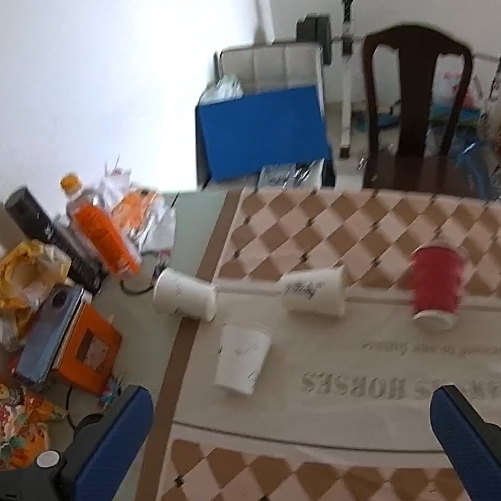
Is the red cup at [438, 264]'s pixel x-coordinate greater than half the image width? -> yes
After rotating the frame by 180°, which direction from the white paper cup at [242, 346], left or right, would you look to find the red cup at [438, 264]? -> left
